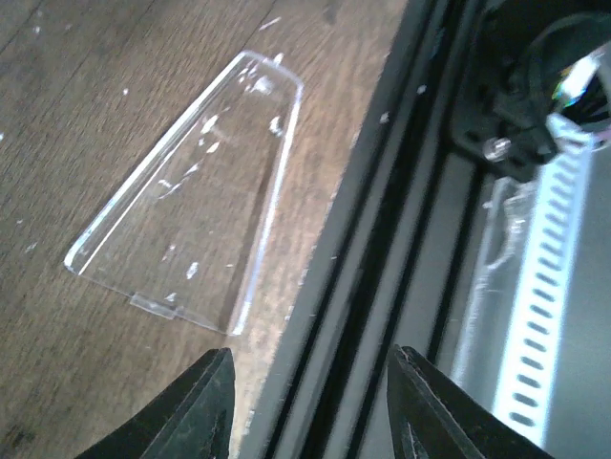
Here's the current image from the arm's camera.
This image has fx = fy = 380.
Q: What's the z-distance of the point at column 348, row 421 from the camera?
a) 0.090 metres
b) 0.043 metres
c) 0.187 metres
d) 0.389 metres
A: c)
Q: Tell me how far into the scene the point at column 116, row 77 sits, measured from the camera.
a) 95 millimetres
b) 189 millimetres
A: b)
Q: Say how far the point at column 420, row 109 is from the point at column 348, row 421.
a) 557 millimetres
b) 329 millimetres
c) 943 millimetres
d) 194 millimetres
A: d)
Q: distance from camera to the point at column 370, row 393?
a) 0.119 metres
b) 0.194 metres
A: b)
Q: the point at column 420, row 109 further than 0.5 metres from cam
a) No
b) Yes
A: a)
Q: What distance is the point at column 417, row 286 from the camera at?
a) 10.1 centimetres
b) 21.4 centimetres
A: b)
